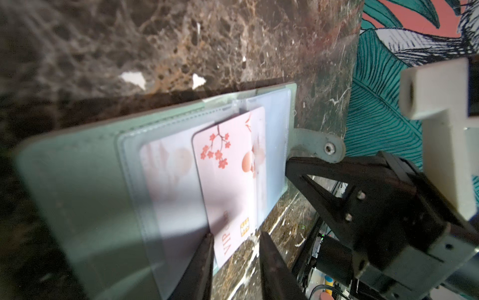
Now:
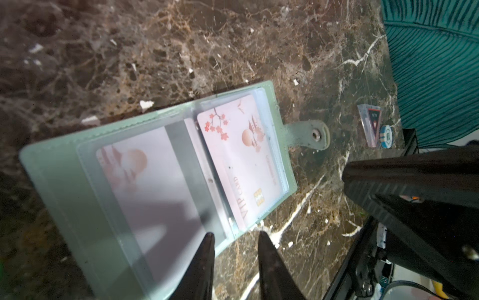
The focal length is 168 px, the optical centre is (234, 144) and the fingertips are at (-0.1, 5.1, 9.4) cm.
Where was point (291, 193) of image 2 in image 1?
[277, 205]
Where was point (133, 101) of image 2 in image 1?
[187, 70]
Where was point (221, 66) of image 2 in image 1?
[266, 66]
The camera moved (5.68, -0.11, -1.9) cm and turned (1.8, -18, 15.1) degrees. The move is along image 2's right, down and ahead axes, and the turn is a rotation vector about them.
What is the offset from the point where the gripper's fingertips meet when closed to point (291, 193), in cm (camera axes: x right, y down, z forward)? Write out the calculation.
In image 1: (277, 205)
Lens distortion: small
With the camera's turn undone = (277, 205) rotated by (-1.8, 18, -15.1) degrees = (360, 198)
Parallax in x = 360 - 291 = 69 px
Pixels from centre = 360 - 234 = 126 px
Depth = (focal length × move right - pixels from centre × move ahead) / parallax = (168 × 5.68 - 126 × (-1.9)) / 69 = (954.24 - (-239.4)) / 69 = 1193.64 / 69 = 17.3 cm
Right of the camera ≈ 5.8 cm
Down from the camera ≈ 4.6 cm
From the fingertips = (right, down, depth) - fingertips = (5.8, 4.6, 17.3) - (-0.1, 5.1, 9.4) = (5.9, -0.5, 7.9) cm
Between the fingers? no
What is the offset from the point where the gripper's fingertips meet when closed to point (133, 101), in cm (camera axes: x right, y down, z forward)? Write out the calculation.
In image 1: (187, 70)
Lens distortion: small
With the camera's turn undone = (187, 70) rotated by (-1.8, 18, -15.1) degrees = (225, 87)
Parallax in x = 225 - 133 = 92 px
Pixels from centre = 225 - 234 = -9 px
Depth = (focal length × move right - pixels from centre × move ahead) / parallax = (168 × 5.68 - (-9) × (-1.9)) / 92 = (954.24 - 17.1) / 92 = 937.14 / 92 = 10.2 cm
Right of the camera = (x - centre x) × depth / focal length = (133 - 234) × 10.2 / 168 = -6.1 cm
Down from the camera = (y - centre y) × depth / focal length = (101 - 144) × 10.2 / 168 = -2.6 cm
From the fingertips = (right, down, depth) - fingertips = (-6.1, -2.6, 10.2) - (-0.1, 5.1, 9.4) = (-6.0, -7.7, 0.8) cm
Between the fingers? no
